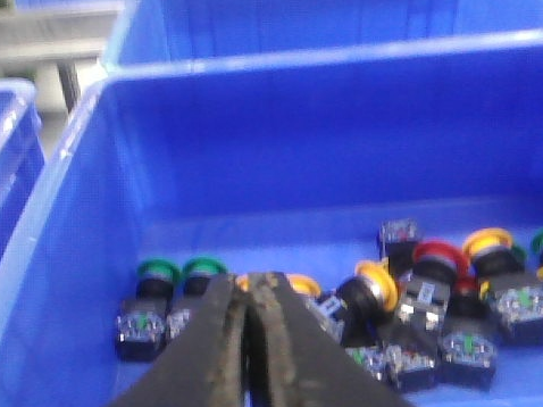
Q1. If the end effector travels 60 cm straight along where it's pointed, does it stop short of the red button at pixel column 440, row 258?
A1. nope

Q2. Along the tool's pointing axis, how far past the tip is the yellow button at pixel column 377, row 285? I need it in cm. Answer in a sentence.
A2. Only counting the approach direction, the yellow button at pixel column 377, row 285 is forward of the fingertip plane by 24 cm.

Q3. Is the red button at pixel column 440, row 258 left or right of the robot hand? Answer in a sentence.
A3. In this image, the red button at pixel column 440, row 258 sits on the gripper's right.

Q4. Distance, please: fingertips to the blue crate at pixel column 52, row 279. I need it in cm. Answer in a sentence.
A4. The separation between the fingertips and the blue crate at pixel column 52, row 279 measures 22 cm.

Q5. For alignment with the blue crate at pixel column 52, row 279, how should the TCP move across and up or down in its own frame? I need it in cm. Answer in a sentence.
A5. The in-plane displacement from the gripper axis to the blue crate at pixel column 52, row 279 amounts to 10 cm to the left and 8 cm down.

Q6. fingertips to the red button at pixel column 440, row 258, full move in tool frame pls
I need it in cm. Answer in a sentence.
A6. The TCP reaches the red button at pixel column 440, row 258 after a tool-frame translation of 14 cm to the right, 12 cm down and 26 cm forward.

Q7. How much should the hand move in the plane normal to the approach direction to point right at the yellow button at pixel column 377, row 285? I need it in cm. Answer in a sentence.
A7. The in-plane displacement from the gripper axis to the yellow button at pixel column 377, row 285 amounts to 9 cm to the right and 13 cm down.

